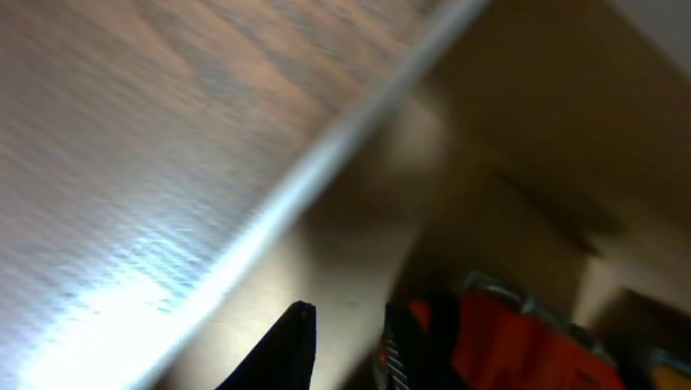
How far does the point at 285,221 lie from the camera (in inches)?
5.75

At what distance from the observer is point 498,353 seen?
0.406ft

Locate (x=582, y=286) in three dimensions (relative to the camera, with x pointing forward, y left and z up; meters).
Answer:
(0.157, -0.088, -0.034)

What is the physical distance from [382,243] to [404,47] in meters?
0.070

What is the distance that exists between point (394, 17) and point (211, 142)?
0.077 meters

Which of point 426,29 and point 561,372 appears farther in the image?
point 426,29

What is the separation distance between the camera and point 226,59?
143 mm

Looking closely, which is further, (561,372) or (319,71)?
(319,71)

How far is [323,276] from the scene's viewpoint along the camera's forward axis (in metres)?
0.147

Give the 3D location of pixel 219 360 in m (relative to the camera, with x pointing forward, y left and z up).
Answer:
(0.145, 0.042, -0.055)

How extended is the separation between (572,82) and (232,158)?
0.417ft

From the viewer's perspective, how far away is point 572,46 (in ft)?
0.513

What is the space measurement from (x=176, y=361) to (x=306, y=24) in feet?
0.401

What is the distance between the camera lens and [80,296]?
139 mm

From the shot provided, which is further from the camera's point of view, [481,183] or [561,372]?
[481,183]

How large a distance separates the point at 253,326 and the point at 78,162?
0.079 m

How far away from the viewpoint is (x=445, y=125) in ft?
0.495

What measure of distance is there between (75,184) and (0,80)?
0.041 meters

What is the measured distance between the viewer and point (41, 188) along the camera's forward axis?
13.7 cm

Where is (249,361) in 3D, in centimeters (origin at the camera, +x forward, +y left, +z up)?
(7.1, 1.6, -2.7)

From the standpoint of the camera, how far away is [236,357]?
145mm
